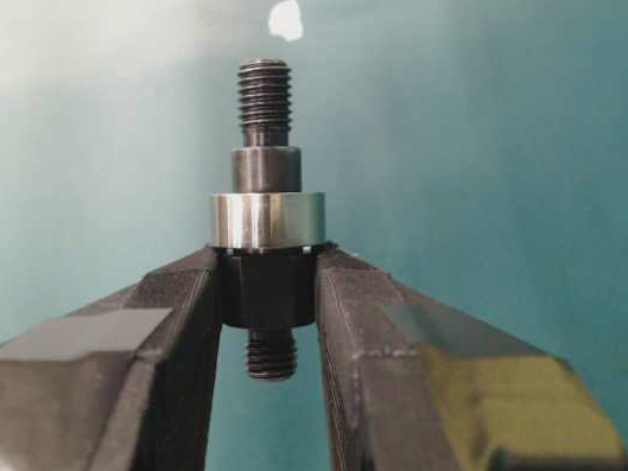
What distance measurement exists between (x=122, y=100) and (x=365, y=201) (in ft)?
0.301

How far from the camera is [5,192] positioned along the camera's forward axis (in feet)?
0.839

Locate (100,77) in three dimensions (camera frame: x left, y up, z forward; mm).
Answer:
(75, 56, 270)

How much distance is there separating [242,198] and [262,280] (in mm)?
17

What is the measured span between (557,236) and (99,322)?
178mm

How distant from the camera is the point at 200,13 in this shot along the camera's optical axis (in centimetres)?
27.8

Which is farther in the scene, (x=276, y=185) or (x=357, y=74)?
(x=357, y=74)

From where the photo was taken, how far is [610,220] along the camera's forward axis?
0.245m

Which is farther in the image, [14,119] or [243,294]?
[14,119]

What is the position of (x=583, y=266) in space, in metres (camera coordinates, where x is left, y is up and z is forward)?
(-0.083, -0.010, 0.241)

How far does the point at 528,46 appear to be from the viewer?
26.8cm

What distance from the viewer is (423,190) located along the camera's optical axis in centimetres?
25.1

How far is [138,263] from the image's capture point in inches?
9.66

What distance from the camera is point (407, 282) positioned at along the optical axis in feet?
0.785

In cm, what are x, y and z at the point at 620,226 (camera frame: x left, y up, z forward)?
(-9.6, 0.3, 24.5)

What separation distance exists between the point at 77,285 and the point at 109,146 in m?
0.050

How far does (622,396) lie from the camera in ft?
0.744

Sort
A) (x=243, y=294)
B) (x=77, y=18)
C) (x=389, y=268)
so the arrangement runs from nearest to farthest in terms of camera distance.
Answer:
(x=243, y=294), (x=389, y=268), (x=77, y=18)

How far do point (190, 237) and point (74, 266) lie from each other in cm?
3.9

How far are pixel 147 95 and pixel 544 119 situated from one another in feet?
0.441

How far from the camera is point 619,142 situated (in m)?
0.254

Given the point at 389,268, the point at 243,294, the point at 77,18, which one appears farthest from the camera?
the point at 77,18
